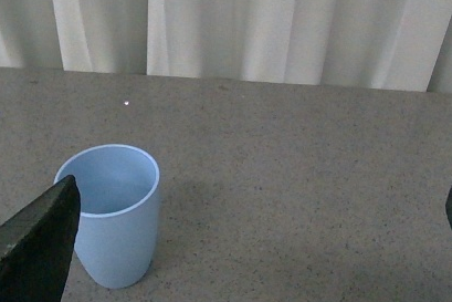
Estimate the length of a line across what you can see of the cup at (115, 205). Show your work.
Real span ≈ 12.0 cm
Edge pixels: (97, 146), (138, 280)
Apparent span = sqrt((138 - 97)^2 + (280 - 146)^2) = 140 px
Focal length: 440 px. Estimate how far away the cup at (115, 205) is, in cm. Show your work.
Depth = focal length * real span / apparent span = 440 * 12.0 / 140 = 37.7 cm
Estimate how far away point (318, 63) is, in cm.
65.9
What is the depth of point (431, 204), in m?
0.47
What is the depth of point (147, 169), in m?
0.36
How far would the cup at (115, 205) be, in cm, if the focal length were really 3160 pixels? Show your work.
Depth = focal length * real span / apparent span = 3160 * 12.0 / 140 = 270.9 cm
